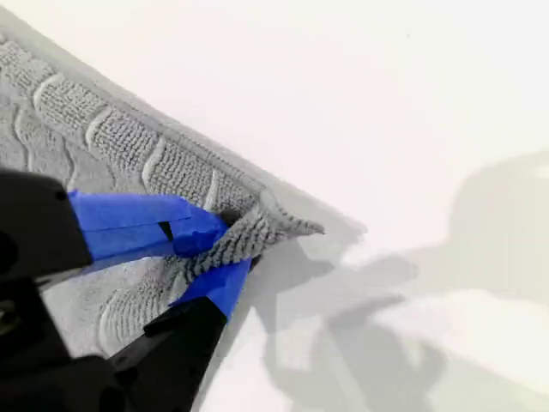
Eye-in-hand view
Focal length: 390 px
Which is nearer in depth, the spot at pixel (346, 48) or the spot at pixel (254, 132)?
The spot at pixel (346, 48).

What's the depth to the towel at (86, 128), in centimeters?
16.6 cm.

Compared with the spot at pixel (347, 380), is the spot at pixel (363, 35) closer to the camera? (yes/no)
Yes.

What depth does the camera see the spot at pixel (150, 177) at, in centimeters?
16.1 cm.

